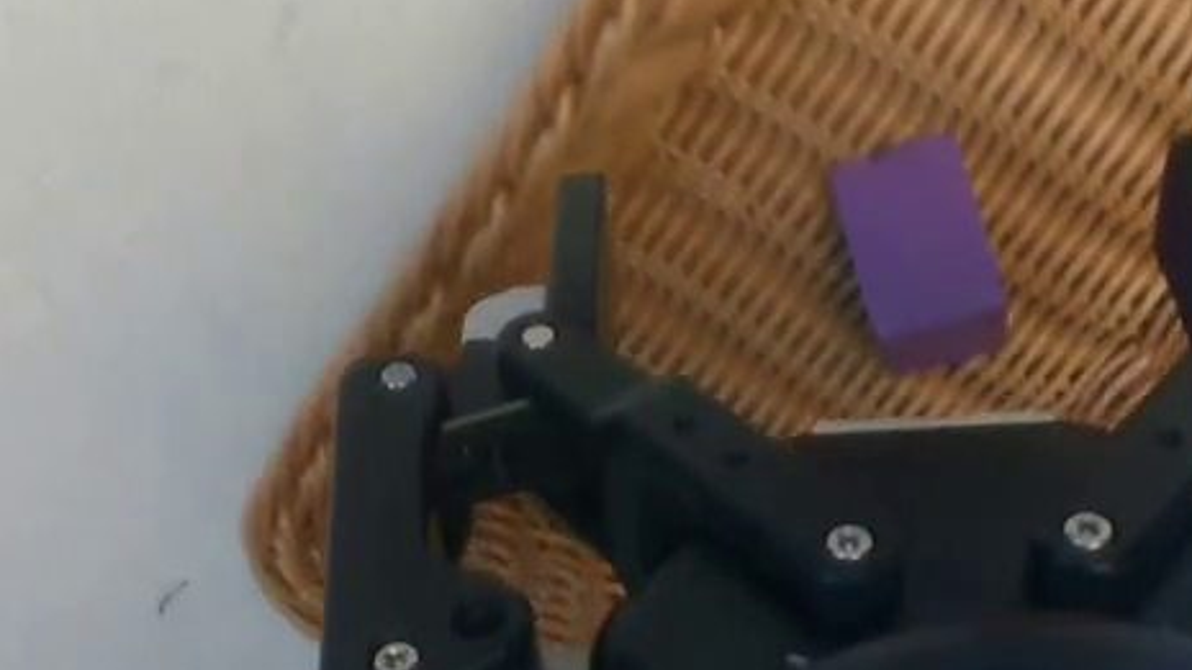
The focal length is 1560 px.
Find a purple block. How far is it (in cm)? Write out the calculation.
Location: (905, 204)
Endpoints: (890, 151), (955, 362)
Apparent size = sqrt((955 - 890)**2 + (362 - 151)**2) = 221 px
True size ~ 5.3 cm
Distance = focal length * true size / apparent size = 1560 * 5.3 / 221 = 37.4 cm
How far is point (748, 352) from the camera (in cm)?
38.9
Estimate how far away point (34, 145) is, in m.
0.374
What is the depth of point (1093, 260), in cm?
37.4
